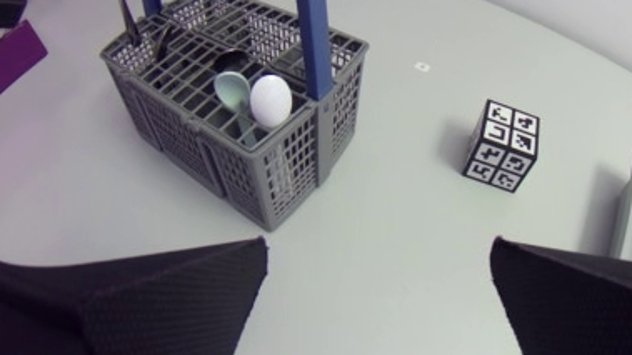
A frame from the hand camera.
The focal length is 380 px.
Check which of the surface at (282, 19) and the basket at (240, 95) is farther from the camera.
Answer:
the surface at (282, 19)
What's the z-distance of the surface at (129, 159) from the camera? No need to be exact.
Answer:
39 cm
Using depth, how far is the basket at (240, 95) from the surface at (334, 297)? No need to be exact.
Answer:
17 cm
